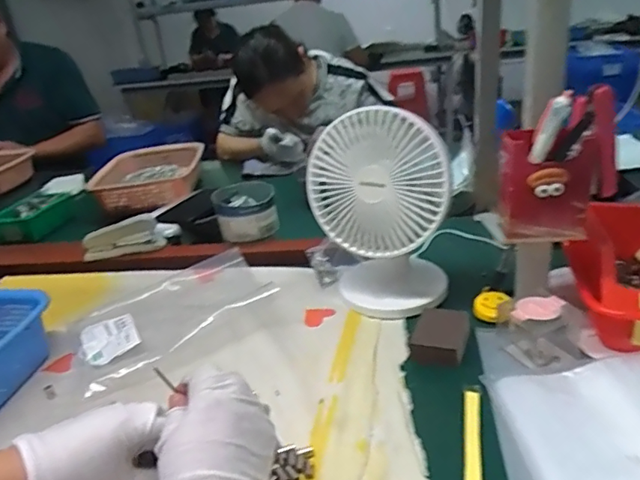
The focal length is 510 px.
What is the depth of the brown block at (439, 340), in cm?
54.2
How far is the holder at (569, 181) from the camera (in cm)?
47.2
